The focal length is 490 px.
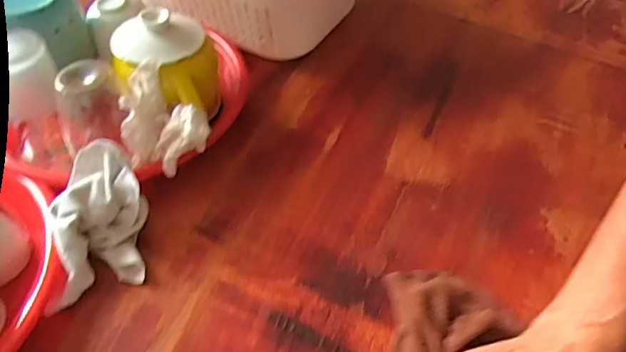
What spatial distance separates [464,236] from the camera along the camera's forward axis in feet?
1.375

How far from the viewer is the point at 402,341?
0.349 meters

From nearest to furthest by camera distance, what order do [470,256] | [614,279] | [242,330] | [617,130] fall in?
[614,279] < [242,330] < [470,256] < [617,130]

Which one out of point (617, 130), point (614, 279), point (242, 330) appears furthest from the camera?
point (617, 130)

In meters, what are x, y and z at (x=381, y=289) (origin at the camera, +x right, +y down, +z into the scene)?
(0.054, 0.089, 0.384)

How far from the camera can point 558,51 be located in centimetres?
60.5

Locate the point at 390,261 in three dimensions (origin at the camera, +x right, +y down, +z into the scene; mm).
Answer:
(63, 70, 400)

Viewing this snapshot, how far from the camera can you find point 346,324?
1.207 feet

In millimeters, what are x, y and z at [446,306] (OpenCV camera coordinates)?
(99, 97, 361)

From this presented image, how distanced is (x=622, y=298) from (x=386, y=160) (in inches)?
9.25

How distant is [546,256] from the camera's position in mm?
411

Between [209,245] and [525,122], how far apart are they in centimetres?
34.8

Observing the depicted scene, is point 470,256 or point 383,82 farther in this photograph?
point 383,82

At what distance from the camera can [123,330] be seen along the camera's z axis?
35.9 cm

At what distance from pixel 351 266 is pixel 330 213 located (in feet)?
0.180

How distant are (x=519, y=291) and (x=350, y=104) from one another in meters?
0.248

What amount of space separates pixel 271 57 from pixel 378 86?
0.132 meters

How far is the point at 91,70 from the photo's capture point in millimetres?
403

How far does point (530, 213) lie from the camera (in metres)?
0.440

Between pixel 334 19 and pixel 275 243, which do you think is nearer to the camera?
pixel 275 243

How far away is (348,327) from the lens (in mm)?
367

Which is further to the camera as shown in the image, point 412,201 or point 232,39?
point 232,39

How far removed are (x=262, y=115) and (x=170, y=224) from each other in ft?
0.504
